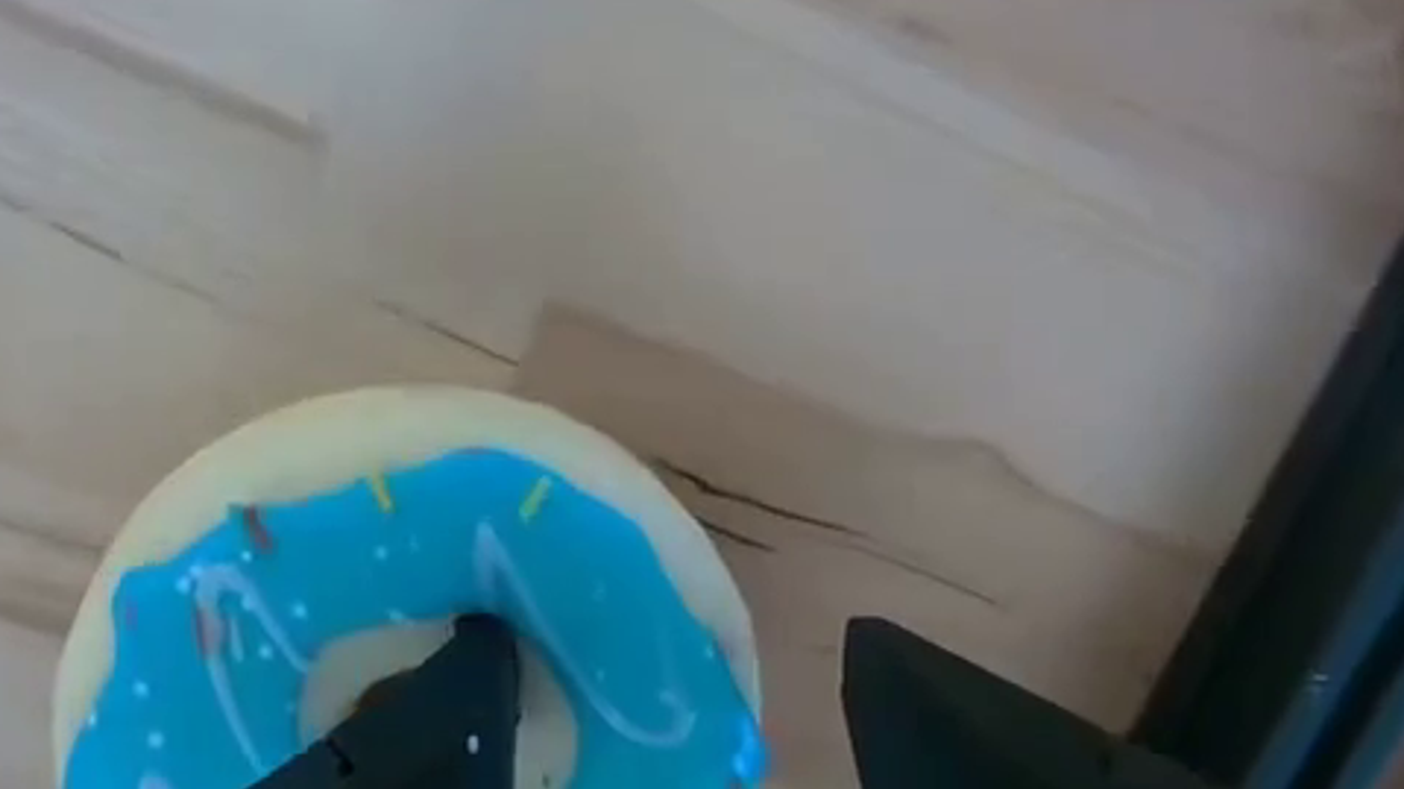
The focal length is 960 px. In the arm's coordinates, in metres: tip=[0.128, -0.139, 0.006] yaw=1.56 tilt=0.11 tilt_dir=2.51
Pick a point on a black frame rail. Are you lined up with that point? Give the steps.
Black frame rail: at (1382, 544)
Going straight down, the gripper lands at: (684, 657)
Gap right in the image ≈ 0.094 m
Gap up in the image ≈ 0.009 m
Image right, in the arm's axes = (cos(yaw), sin(yaw)) = (cos(1.56), sin(1.56)) = (0.011, 1.000)
Image up, in the arm's axes = (-sin(yaw), cos(yaw)) = (-1.000, 0.011)
Move = gap right * image right + gap up * image up = 0.094 * (0.011, 1.000) + 0.009 * (-1.000, 0.011) = (-0.008, 0.094) m
Goal = tip + move = (0.128, -0.139) + (-0.008, 0.094) = (0.120, -0.045) m
Length of the move = sqrt((-0.008)^2 + 0.094^2) = 0.094 m
Lined up (within 0.02 m)? 0.094 >= 0.02, so no
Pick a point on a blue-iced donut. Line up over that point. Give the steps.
Blue-iced donut: at (631, 655)
Going straight down, the gripper lands at: (684, 657)
Gap right in the image ≈ -0.006 m
Gap up in the image ≈ 0.004 m
Image right, in the arm's axes = (cos(yaw), sin(yaw)) = (cos(1.56), sin(1.56)) = (0.011, 1.000)
Image up, in the arm's axes = (-sin(yaw), cos(yaw)) = (-1.000, 0.011)
Move = gap right * image right + gap up * image up = -0.006 * (0.011, 1.000) + 0.004 * (-1.000, 0.011) = (-0.004, -0.006) m
Goal = tip + move = (0.128, -0.139) + (-0.004, -0.006) = (0.124, -0.145) m
Length of the move = sqrt((-0.004)^2 + (-0.006)^2) = 0.007 m
Lined up before moving (within 0.02 m)? 0.007 < 0.02, so yes
